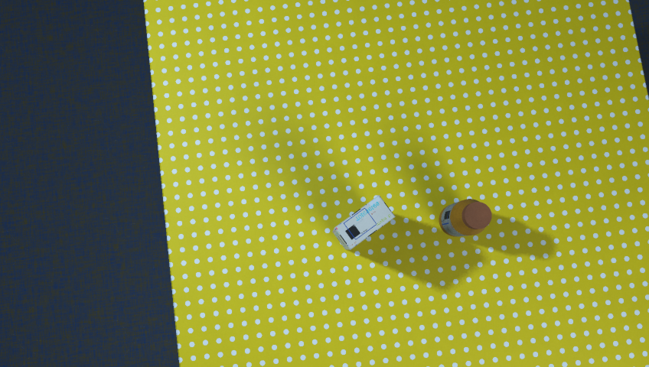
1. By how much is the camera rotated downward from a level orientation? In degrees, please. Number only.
83
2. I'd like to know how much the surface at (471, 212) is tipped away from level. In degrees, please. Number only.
0
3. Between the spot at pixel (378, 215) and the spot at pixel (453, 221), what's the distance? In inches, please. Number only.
4.6
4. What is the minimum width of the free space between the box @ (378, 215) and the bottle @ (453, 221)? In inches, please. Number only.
2.9
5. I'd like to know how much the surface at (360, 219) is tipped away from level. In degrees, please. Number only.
0
